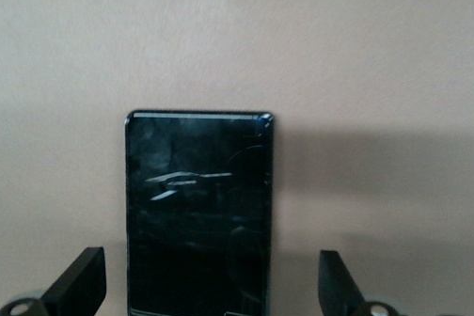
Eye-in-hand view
Q1. Tool tip moves 3 centimetres along its heading. Still short of the long slim black phone @ (198, 229) afterwards? Yes or no?
A1. No.

Q2. Sideways, where's the long slim black phone @ (198, 229) compared to the fingertips, in centimeters? Count right as positive.
A2. -0.9

Q3. Give the vertical distance between the gripper's pointing direction and the long slim black phone @ (198, 229) in the hand-mounted camera view. (in centimeters) Use signs: + is up.
A3. +0.6

